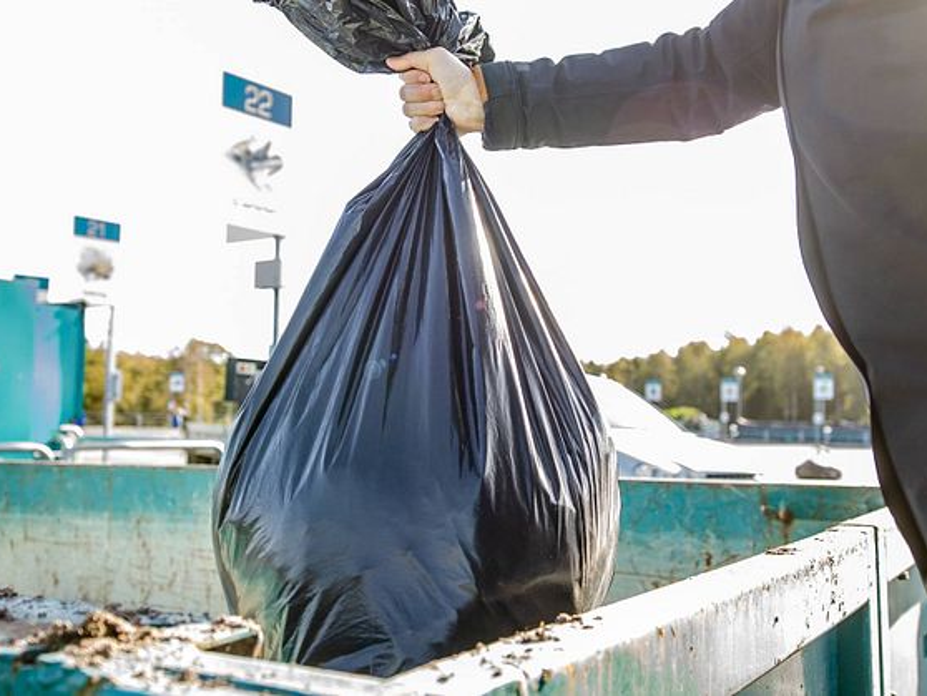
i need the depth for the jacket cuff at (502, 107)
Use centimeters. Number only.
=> 171.7
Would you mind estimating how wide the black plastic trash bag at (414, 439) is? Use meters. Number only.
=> 0.428
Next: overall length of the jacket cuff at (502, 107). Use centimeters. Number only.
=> 10.4
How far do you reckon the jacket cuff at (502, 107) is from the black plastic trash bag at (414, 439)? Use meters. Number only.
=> 0.436
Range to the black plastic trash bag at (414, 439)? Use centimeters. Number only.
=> 157.0
